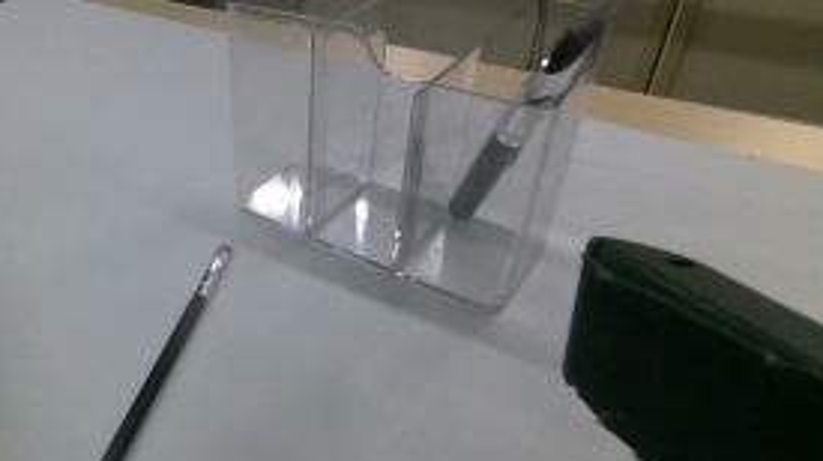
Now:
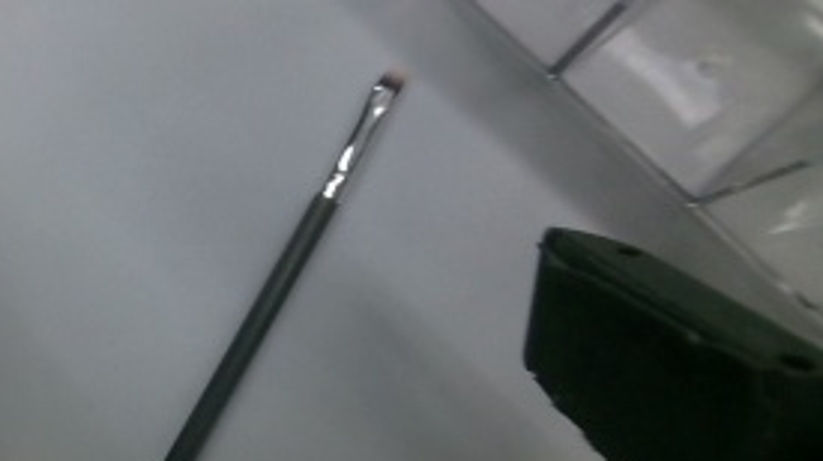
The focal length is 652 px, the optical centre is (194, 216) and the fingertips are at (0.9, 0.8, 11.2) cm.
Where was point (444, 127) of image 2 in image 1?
[260, 265]
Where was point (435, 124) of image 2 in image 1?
[255, 264]
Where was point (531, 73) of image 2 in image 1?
[299, 238]
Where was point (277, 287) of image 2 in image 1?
[178, 339]
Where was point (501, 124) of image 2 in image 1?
[291, 260]
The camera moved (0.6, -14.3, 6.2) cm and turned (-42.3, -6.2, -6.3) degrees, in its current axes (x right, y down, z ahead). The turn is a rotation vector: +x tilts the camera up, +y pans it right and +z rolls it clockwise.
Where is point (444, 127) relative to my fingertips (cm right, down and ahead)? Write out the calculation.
In image 1: (260, 265)
Lens distortion: small
With the camera's turn undone = (260, 265) rotated by (42.3, 6.2, 6.3) degrees = (388, -282)
Disparity in y = -282 − 127 = -409 px
Pixels from centre = -282 − 216 = -498 px
Depth = (focal length × move down − pixels from centre × move ahead) / disparity = (652 × (-14.3) − (-498) × 6.2) / (-409) = (-9323.6 − (-3087.6)) / (-409) = -6236 / (-409) = 15.2 cm
Right of the camera = (x − centre x) × depth / focal length = (444 − 194) × 15.2 / 652 = 5.8 cm
Down from the camera = (y − centre y) × depth / focal length = (127 − 216) × 15.2 / 652 = -2.1 cm
Offset = (right, down, depth) − fingertips = (5.8, -2.1, 15.2) − (0.9, 0.8, 11.2) = (4.9, -2.9, 4.0) cm
Between the fingers? no
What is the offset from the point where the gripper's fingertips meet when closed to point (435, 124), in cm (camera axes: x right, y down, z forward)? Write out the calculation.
In image 1: (255, 264)
Lens distortion: small
With the camera's turn undone = (255, 264) rotated by (42.3, 6.2, 6.3) degrees = (382, -284)
Disparity in y = -284 − 124 = -408 px
Pixels from centre = -284 − 216 = -500 px
Depth = (focal length × move down − pixels from centre × move ahead) / disparity = (652 × (-14.3) − (-500) × 6.2) / (-408) = (-9323.6 − (-3100)) / (-408) = -6223.6 / (-408) = 15.3 cm
Right of the camera = (x − centre x) × depth / focal length = (435 − 194) × 15.3 / 652 = 5.7 cm
Down from the camera = (y − centre y) × depth / focal length = (124 − 216) × 15.3 / 652 = -2.2 cm
Offset = (right, down, depth) − fingertips = (5.7, -2.2, 15.3) − (0.9, 0.8, 11.2) = (4.8, -3.0, 4.1) cm
Between the fingers? no
